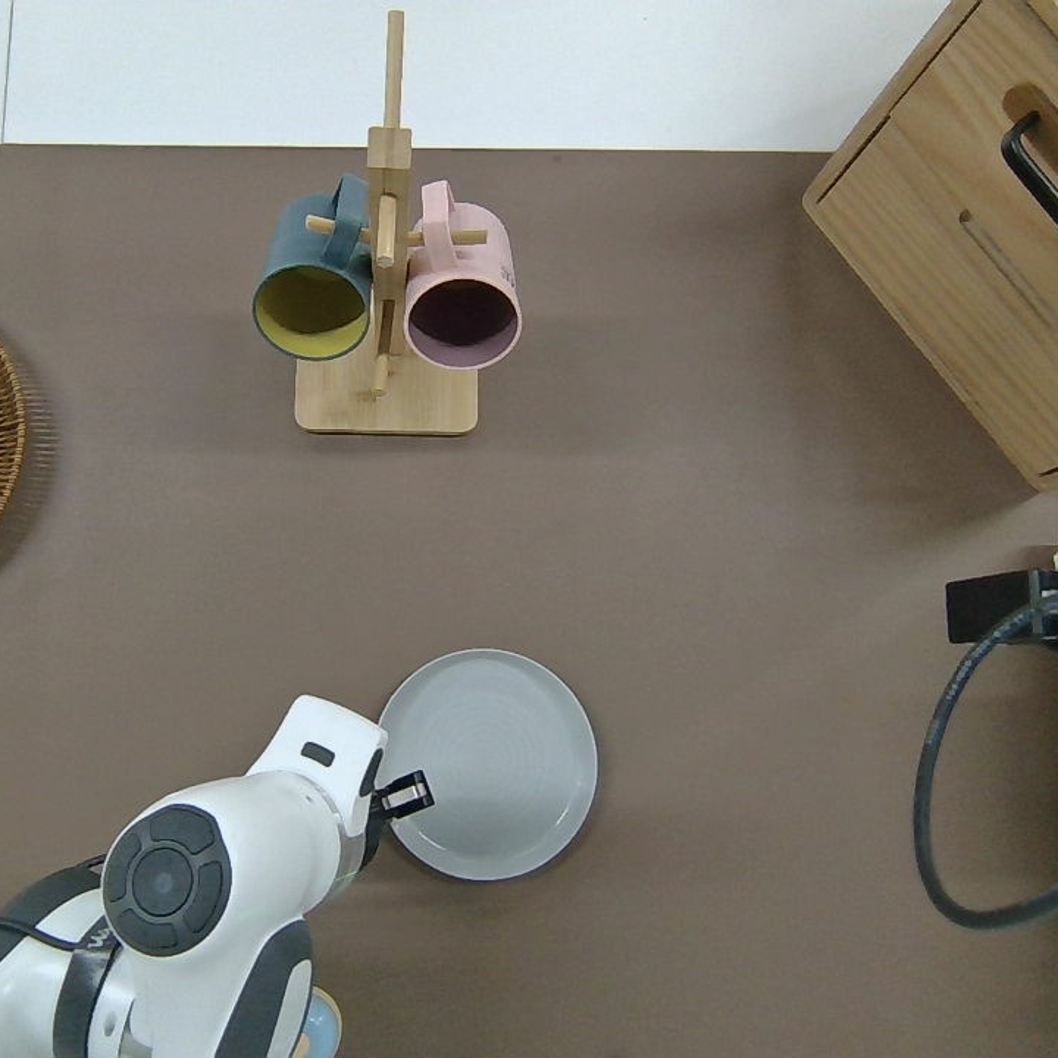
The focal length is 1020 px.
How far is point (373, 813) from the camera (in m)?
0.690
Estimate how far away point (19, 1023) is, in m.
0.536
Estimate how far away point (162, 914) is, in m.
0.490
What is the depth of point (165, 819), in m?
0.508
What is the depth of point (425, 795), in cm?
73.7
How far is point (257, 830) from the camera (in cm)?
52.2
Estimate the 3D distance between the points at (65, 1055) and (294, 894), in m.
0.144
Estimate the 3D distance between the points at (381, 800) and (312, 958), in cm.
16.3
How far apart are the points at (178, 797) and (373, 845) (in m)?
0.203
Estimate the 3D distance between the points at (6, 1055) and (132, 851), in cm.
14.2
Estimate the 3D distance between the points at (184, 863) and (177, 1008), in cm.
7.4
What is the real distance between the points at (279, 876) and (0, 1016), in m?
0.161
